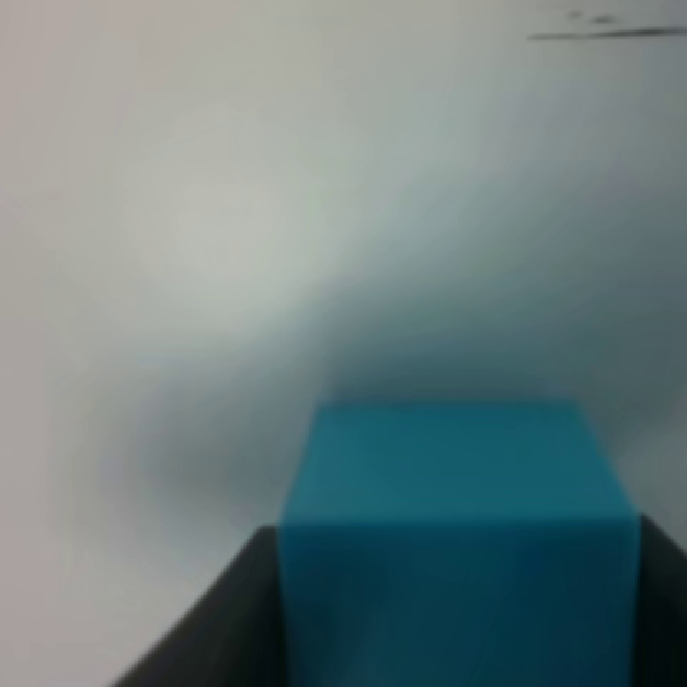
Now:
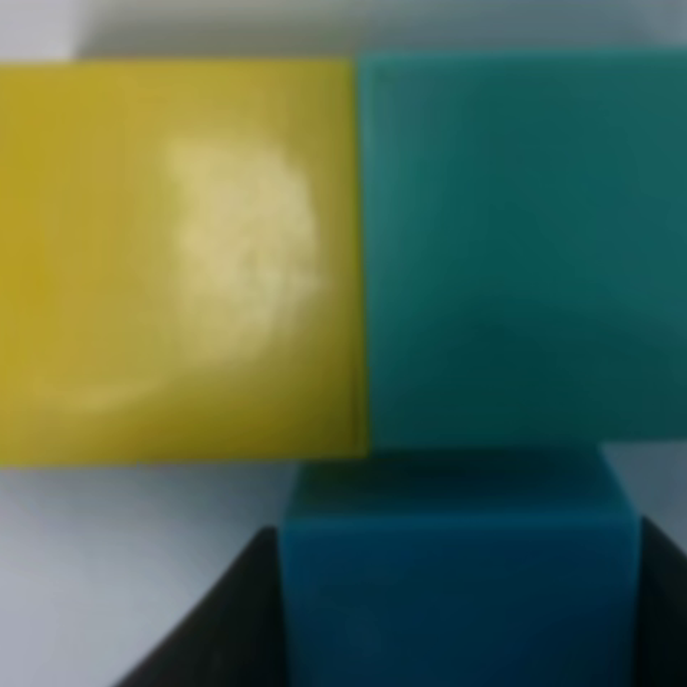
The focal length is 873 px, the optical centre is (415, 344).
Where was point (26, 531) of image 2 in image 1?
out of view
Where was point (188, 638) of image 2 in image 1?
on the gripper
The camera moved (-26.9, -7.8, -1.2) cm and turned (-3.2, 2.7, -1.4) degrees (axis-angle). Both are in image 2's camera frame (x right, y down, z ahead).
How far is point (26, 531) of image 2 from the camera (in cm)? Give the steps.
Same point in image 1: out of view, so can't triangulate
Depth by eye ≈ 13.4 cm
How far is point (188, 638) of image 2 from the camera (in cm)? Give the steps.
Same point in image 1: it moves with the camera, so can't triangulate
Depth by eye ≈ 10.5 cm
